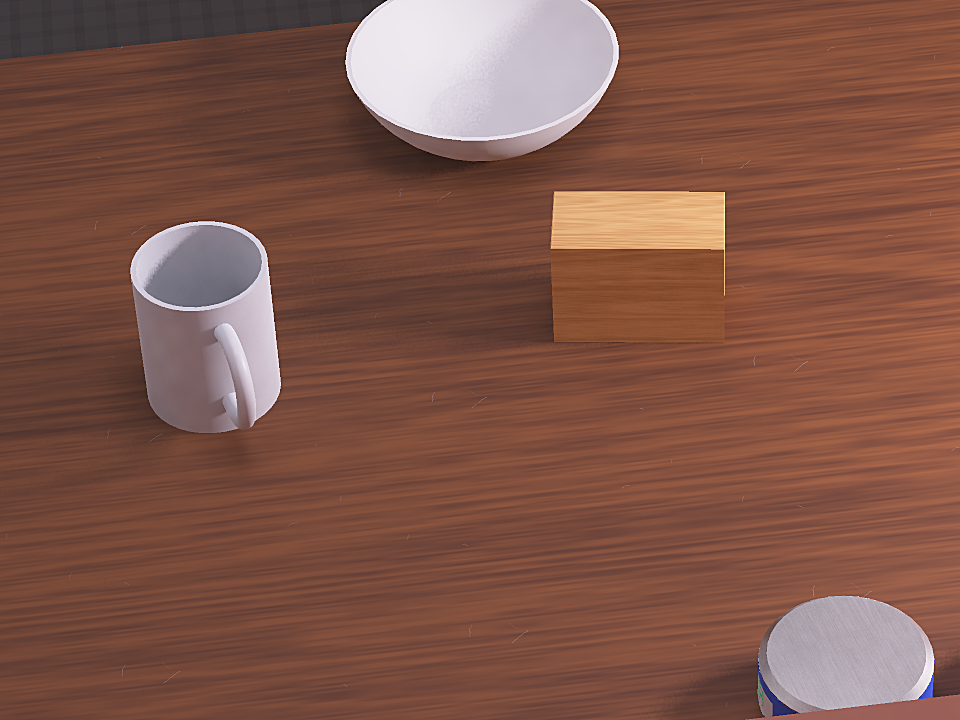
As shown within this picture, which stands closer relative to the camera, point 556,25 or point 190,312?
point 190,312

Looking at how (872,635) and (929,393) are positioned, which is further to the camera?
(929,393)

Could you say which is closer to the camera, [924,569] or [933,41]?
[924,569]

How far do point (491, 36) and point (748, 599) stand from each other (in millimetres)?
473

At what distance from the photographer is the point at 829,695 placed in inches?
69.13

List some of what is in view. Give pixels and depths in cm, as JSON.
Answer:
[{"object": "bowl", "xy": [482, 72], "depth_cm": 217.8}, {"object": "mug", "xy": [206, 326], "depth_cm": 191.2}]

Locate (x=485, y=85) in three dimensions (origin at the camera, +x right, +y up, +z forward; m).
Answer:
(0.003, 0.162, 2.169)

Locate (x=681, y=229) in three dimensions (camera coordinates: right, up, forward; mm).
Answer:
(108, 70, 1965)

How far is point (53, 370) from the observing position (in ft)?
6.58

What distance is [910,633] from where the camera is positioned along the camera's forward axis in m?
1.78

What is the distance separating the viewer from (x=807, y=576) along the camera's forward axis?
1.86 m

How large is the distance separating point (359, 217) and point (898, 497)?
1.227 feet

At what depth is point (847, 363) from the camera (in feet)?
6.50

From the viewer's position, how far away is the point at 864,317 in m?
2.01

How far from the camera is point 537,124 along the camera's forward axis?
2139mm

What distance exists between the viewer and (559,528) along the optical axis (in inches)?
74.70

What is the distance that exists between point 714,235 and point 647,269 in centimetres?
4.0

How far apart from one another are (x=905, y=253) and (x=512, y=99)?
0.861 feet
